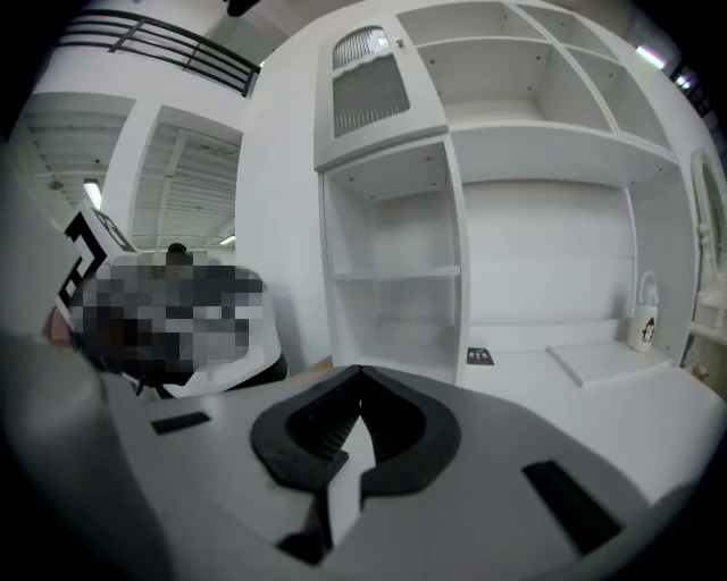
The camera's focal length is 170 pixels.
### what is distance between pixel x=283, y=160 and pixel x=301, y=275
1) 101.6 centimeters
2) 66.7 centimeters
2

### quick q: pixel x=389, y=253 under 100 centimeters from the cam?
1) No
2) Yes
2

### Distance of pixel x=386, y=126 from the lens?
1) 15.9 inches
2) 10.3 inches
2

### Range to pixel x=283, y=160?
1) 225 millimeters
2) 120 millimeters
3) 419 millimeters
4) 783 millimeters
4

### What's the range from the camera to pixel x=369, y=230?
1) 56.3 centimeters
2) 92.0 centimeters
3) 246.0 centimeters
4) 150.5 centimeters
1

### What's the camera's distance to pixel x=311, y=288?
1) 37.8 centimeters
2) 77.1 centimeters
2

